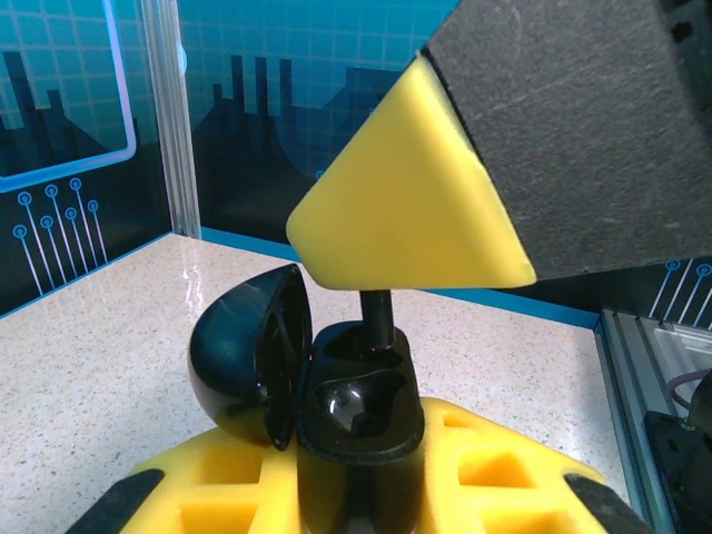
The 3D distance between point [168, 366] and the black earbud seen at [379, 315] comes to 451 millimeters.
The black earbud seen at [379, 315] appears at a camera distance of 85 millimeters.
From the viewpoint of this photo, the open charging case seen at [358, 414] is 73 millimeters away.
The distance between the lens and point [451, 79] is 54 millimeters.
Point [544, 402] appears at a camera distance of 453 millimeters.
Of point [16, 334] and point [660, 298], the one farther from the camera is point [660, 298].
